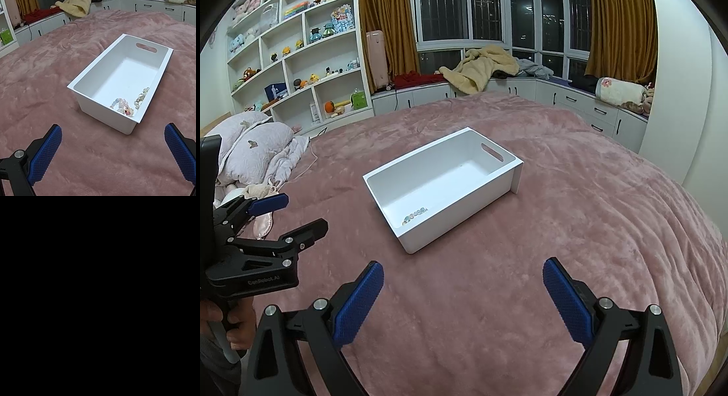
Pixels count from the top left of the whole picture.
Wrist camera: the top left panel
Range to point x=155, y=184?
0.240 meters

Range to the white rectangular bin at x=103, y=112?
0.315 meters

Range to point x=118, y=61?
0.488 meters

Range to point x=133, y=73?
0.473 meters

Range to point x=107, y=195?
0.247 meters

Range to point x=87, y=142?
0.336 meters

